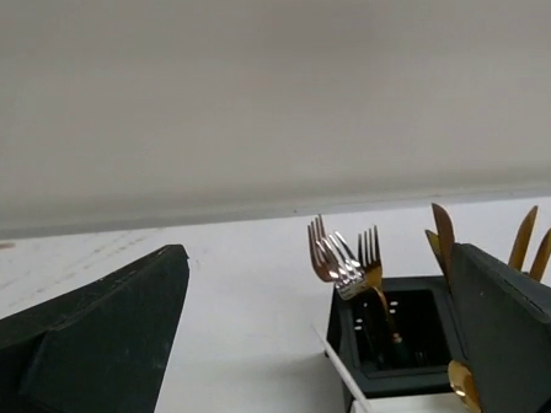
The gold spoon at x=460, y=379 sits 23.8 centimeters from the gripper's fingertips.
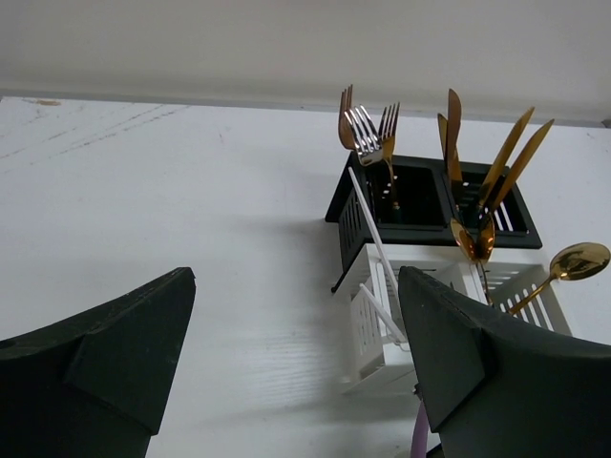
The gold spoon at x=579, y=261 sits 30.0 centimeters from the gripper's fingertips.
